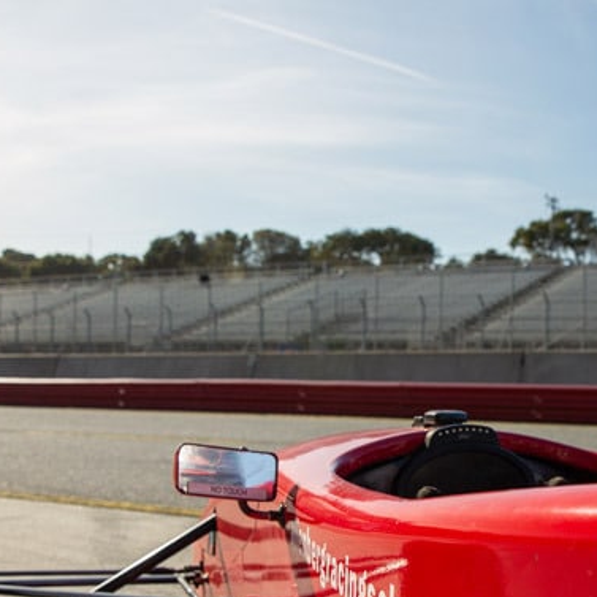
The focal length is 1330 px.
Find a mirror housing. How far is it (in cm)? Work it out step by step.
Pixel: (225, 472)
Edge pixels: (176, 467), (274, 479)
Size in pixels = sqrt((274 - 176)^2 + (479 - 467)^2) = 99 px
Real size: about 13.3 cm
Distance from the camera = focal length * real size / size in pixels = 1330 * 13.3 / 99 = 178.7 cm
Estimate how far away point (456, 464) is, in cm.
193.5
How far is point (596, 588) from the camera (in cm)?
98.7
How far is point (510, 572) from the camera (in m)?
1.084
